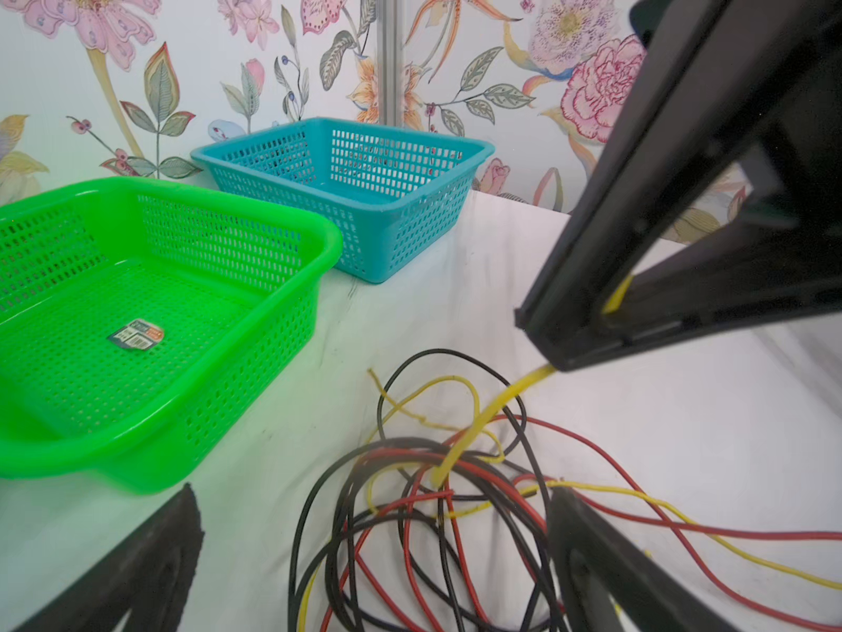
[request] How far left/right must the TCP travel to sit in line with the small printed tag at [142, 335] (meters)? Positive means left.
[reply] 0.23
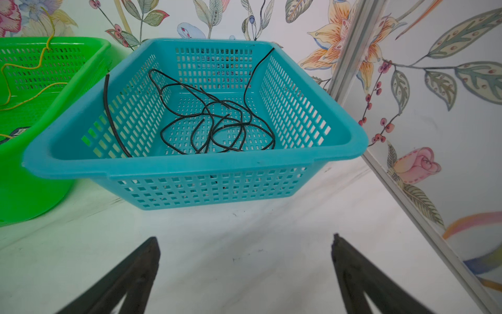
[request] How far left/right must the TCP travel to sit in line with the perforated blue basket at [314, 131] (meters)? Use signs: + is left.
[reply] -0.08
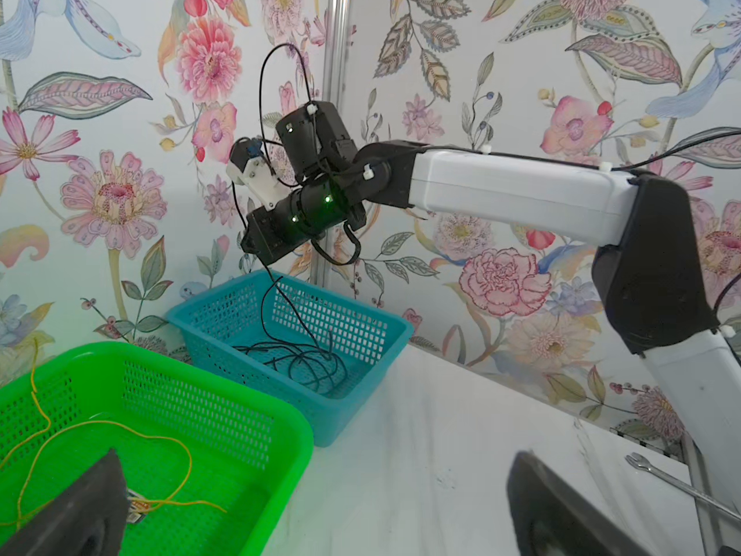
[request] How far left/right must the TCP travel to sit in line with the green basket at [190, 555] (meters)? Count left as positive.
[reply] 0.13
